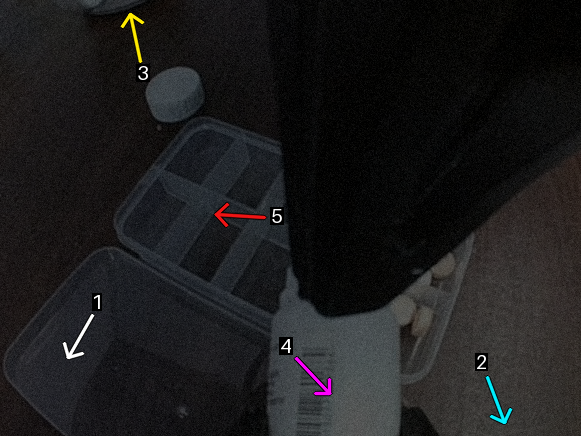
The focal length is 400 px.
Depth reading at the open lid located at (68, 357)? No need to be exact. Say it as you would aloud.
one hundred thirty-nine millimetres
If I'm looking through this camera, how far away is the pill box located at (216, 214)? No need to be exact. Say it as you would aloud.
one hundred sixty-two millimetres
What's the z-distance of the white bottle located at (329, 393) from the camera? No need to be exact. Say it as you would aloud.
seventy-six millimetres
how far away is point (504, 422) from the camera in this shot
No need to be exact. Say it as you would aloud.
one hundred sixteen millimetres
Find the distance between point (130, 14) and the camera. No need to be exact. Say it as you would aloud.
two hundred fifty-nine millimetres
